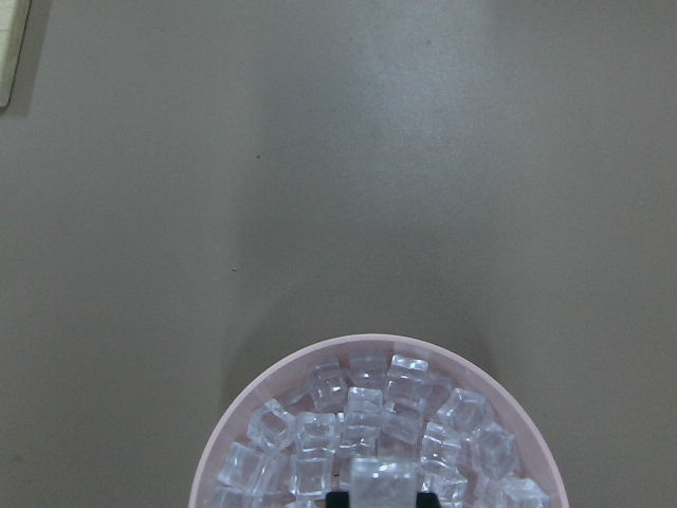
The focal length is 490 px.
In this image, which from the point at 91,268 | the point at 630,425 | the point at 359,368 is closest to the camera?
the point at 359,368

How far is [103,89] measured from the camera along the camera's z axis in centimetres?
42.6

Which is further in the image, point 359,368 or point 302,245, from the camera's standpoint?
point 302,245

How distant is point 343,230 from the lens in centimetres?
38.8

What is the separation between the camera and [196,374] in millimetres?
373

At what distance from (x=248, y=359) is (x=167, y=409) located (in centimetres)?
7.0

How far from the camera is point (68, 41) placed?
0.438m

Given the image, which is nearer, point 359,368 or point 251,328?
point 359,368

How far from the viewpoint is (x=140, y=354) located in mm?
379

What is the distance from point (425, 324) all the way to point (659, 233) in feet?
0.626

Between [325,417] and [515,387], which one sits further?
[515,387]

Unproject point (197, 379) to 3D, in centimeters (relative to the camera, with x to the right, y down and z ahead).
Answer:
(-10.8, 9.6, 37.2)

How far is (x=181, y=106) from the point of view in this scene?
1.371 ft

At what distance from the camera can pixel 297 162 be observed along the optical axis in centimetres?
40.1

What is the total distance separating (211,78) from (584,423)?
1.315ft

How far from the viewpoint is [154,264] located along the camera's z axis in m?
0.392

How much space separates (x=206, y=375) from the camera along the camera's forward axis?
14.65 inches

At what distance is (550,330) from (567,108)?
0.180 metres

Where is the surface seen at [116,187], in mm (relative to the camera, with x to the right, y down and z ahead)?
(-186, -54, 407)

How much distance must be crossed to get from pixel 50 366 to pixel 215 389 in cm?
13.3

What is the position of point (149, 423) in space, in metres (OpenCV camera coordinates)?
(-0.143, 0.129, 0.368)

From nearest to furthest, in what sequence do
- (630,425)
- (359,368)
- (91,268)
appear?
1. (359,368)
2. (630,425)
3. (91,268)

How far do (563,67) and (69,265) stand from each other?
1.427 feet
